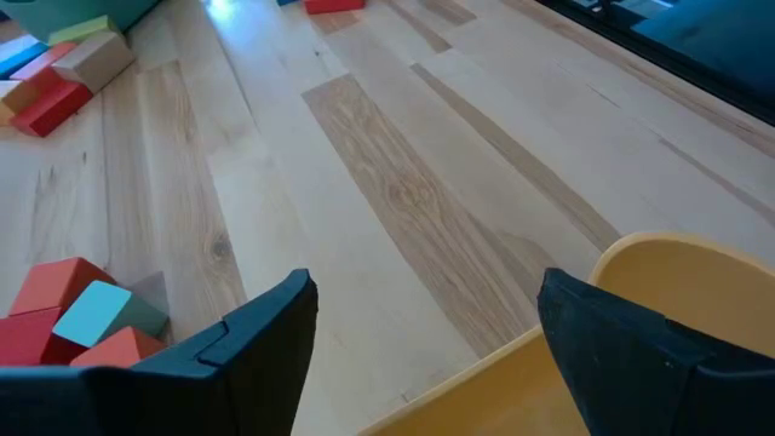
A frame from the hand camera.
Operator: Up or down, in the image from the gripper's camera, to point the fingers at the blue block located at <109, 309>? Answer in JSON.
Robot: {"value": "down"}
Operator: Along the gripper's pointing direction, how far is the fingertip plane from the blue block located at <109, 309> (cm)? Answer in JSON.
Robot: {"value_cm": 6.9}
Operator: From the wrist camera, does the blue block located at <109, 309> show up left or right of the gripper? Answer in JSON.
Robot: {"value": "left"}
